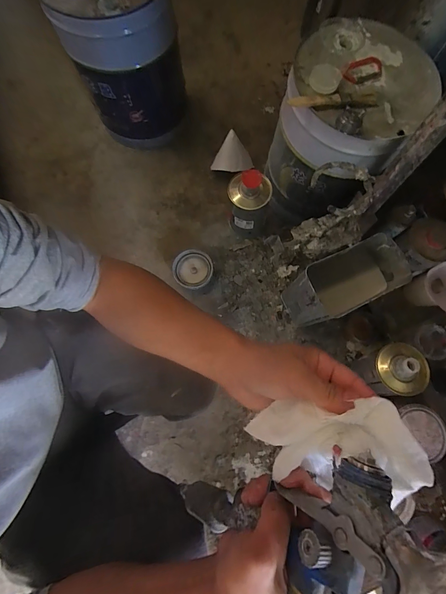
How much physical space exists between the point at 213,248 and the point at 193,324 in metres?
0.515

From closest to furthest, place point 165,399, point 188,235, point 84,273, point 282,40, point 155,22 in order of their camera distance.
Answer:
point 84,273 < point 165,399 < point 155,22 < point 188,235 < point 282,40

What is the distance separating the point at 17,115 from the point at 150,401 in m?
0.959

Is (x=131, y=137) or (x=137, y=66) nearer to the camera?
(x=137, y=66)

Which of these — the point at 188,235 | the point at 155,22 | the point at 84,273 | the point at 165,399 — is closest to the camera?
the point at 84,273

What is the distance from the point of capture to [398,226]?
58.6 cm

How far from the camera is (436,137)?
365mm

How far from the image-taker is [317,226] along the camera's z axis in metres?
0.607

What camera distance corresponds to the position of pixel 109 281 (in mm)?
339

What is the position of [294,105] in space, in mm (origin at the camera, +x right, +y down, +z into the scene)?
(119, -316, 463)

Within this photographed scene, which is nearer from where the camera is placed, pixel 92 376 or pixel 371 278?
pixel 92 376

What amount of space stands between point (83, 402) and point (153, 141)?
0.705 metres

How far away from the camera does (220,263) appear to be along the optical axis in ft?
2.570

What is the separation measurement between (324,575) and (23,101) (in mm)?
1207

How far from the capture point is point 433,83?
48.8 cm

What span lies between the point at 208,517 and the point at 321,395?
19.9 cm

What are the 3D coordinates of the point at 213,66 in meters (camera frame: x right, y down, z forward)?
(-0.025, -0.654, 0.805)

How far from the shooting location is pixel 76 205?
830 millimetres

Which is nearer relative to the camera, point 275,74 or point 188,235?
point 188,235

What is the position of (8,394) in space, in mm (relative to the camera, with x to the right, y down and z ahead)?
(-198, 90, 290)

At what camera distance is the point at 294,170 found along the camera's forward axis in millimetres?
616

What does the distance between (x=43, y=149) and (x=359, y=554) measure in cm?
108.1

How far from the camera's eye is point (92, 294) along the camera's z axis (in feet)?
1.130
